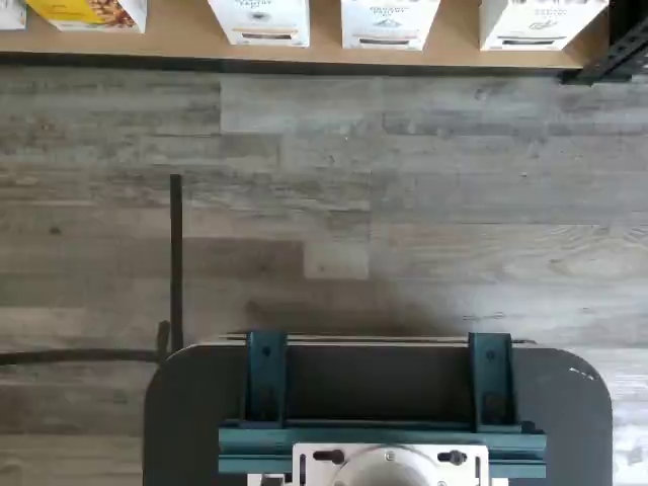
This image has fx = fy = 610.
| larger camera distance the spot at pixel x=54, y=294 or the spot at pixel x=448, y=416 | the spot at pixel x=54, y=294 |
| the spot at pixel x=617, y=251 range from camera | 98 centimetres |
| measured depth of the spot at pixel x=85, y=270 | 101 centimetres |
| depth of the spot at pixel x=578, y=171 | 99 centimetres |
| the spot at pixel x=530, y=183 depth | 99 centimetres |
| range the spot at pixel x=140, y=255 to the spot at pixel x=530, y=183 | 64 centimetres |
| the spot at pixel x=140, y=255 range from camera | 100 centimetres |
